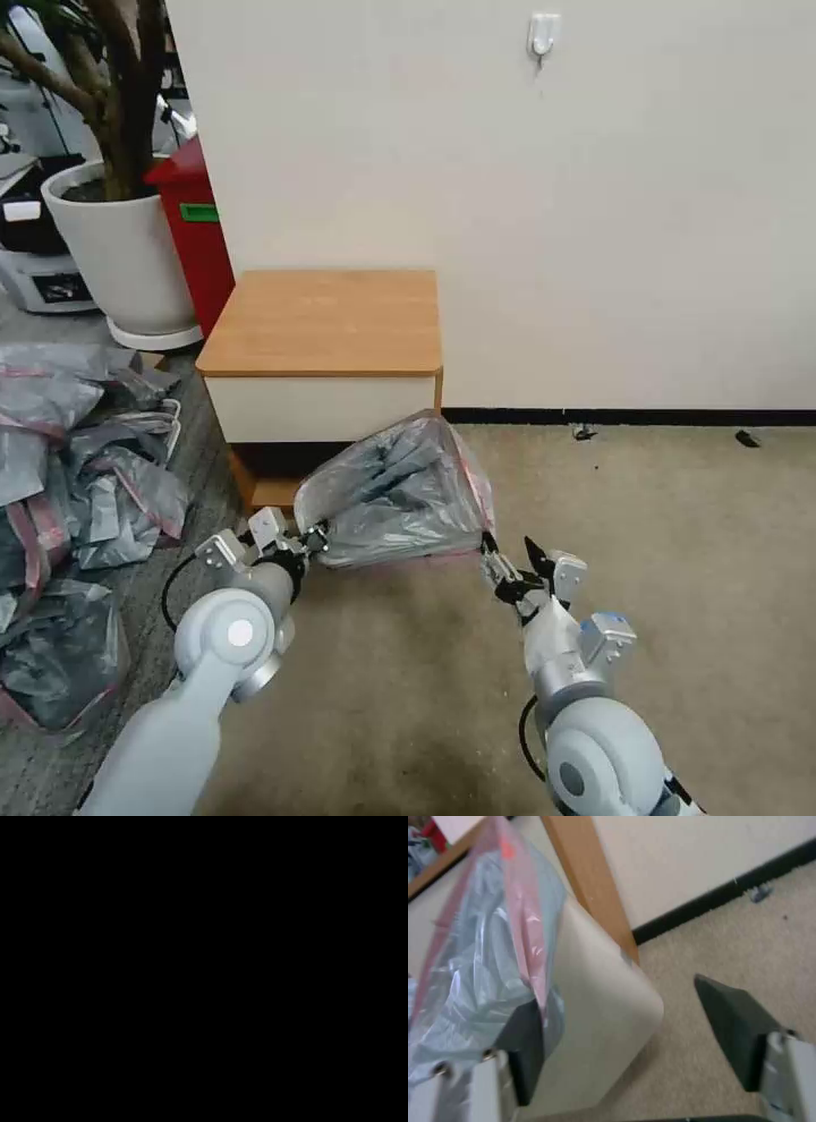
Out of the spot at pixel [788, 860] and the spot at pixel [666, 1068], which is closer in?
spot at pixel [666, 1068]
Out of the spot at pixel [427, 930] and the spot at pixel [562, 858], which is closer in?
spot at pixel [562, 858]
Out of the spot at pixel [548, 835] and the spot at pixel [802, 844], which is closer in?
spot at pixel [548, 835]
So how far is the spot at pixel [639, 958] from the spot at pixel [666, 1068] (millimeters)? Number only.
316
Camera distance of the spot at pixel [639, 958] (millimeters)? Number only.
699
How far do you reckon the spot at pixel [427, 930] is from the spot at pixel [548, 835] (millimeters)? Number only.
239
Between the spot at pixel [562, 858] and the spot at pixel [802, 844], what's the distance (millimeters)? Number only.
637
